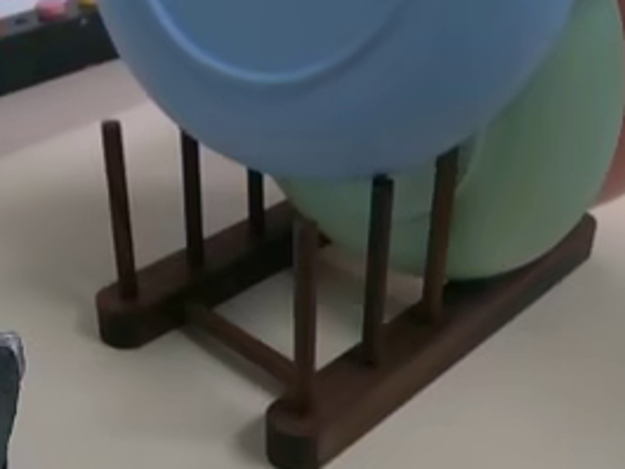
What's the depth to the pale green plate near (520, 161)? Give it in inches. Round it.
12 inches.
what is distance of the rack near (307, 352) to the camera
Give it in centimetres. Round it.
30 centimetres.
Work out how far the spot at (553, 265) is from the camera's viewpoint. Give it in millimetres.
389 millimetres.
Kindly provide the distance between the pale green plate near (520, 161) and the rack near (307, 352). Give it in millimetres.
95 millimetres.
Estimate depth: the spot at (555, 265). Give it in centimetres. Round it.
39 centimetres.
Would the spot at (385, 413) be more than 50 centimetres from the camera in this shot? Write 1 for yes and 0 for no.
0
